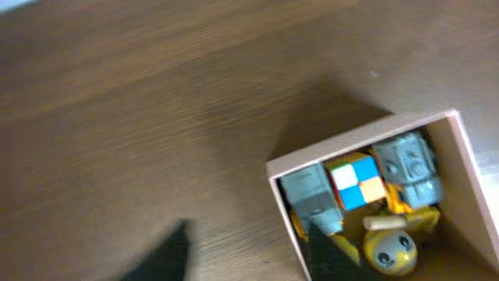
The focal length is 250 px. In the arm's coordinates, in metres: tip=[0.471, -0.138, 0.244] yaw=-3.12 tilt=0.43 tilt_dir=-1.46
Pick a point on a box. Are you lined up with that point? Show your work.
Box: pixel (463, 260)
Spot straight below the gripper: (257, 160)
Gap right in the picture ≈ 0.237 m
Gap up in the picture ≈ -0.104 m
Picture right, in the arm's axes = (cos(yaw), sin(yaw)) = (cos(-3.12), sin(-3.12)) = (-1.000, -0.022)
Picture up, in the arm's axes = (-sin(yaw), cos(yaw)) = (0.022, -1.000)
Move = gap right × picture right + gap up × picture up = 0.237 × (-1.000, -0.022) + (-0.104) × (0.022, -1.000) = (-0.239, 0.099) m
Goal = tip + move = (0.471, -0.138) + (-0.239, 0.099) = (0.232, -0.039) m
Distance to move = √((-0.239)² + 0.099²) = 0.259 m
Lined up (within 0.02 m)? 0.259 ≥ 0.02, so no
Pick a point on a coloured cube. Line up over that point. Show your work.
Coloured cube: pixel (354, 172)
Spot straight below the gripper: (257, 160)
Gap right in the picture ≈ 0.113 m
Gap up in the picture ≈ -0.007 m
Picture right, in the arm's axes = (cos(yaw), sin(yaw)) = (cos(-3.12), sin(-3.12)) = (-1.000, -0.022)
Picture up, in the arm's axes = (-sin(yaw), cos(yaw)) = (0.022, -1.000)
Move = gap right × picture right + gap up × picture up = 0.113 × (-1.000, -0.022) + (-0.007) × (0.022, -1.000) = (-0.113, 0.005) m
Goal = tip + move = (0.471, -0.138) + (-0.113, 0.005) = (0.358, -0.133) m
Distance to move = √((-0.113)² + 0.005²) = 0.113 m
Lined up before moving (within 0.02 m)? 0.113 ≥ 0.02, so no
